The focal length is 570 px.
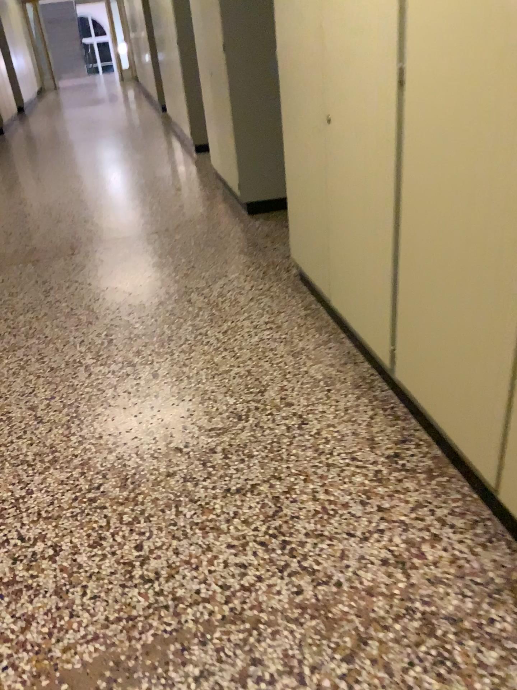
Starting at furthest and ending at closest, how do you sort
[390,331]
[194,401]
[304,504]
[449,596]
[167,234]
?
1. [167,234]
2. [194,401]
3. [390,331]
4. [304,504]
5. [449,596]

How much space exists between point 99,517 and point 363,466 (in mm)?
880

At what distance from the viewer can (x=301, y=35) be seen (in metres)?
2.29

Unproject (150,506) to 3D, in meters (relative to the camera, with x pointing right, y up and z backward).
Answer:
(-0.35, -0.55, -1.86)

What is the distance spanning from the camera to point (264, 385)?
7.87 ft

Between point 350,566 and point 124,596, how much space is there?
2.07 ft

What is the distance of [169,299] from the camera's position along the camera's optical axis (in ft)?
10.7

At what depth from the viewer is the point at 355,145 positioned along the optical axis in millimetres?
2041

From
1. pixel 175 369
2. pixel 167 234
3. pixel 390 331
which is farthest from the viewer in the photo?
pixel 167 234

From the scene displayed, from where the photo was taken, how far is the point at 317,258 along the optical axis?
110 inches

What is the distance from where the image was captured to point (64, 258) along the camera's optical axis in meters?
4.06

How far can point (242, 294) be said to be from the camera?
322 cm

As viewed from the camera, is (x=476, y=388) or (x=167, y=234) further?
(x=167, y=234)

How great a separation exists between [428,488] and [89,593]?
1.06m

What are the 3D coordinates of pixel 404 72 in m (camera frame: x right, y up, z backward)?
(0.41, 0.74, -1.60)

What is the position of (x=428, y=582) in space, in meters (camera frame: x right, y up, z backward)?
(0.45, -0.65, -1.51)

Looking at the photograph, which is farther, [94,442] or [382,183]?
[94,442]

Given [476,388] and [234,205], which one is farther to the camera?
[234,205]

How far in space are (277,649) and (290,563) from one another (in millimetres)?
254

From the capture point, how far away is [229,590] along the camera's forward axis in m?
1.56

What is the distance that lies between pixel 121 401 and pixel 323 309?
1.11m

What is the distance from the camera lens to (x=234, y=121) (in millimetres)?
4117

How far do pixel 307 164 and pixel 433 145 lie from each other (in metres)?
1.12
